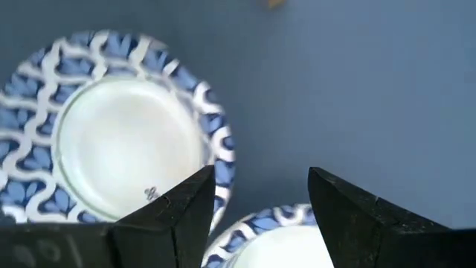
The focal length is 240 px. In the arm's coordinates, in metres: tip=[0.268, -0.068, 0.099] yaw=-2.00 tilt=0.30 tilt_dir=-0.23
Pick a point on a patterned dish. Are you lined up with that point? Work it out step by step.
Patterned dish: pixel (91, 56)
Going straight down, the gripper lands at: (261, 147)
Error right in the picture ≈ -0.126 m
Error up in the picture ≈ 0.072 m
Picture right, in the arm's axes = (cos(yaw), sin(yaw)) = (cos(-2.00), sin(-2.00)) = (-0.416, -0.909)
Picture up, in the arm's axes = (-sin(yaw), cos(yaw)) = (0.909, -0.416)
Move = error right * picture right + error up * picture up = -0.126 * (-0.416, -0.909) + 0.072 * (0.909, -0.416) = (0.118, 0.085) m
Target = tip + move = (0.268, -0.068) + (0.118, 0.085) = (0.386, 0.017) m
Distance to move = sqrt(0.118^2 + 0.085^2) = 0.145 m
Lined up (within 0.02 m)? 0.145 >= 0.02, so no
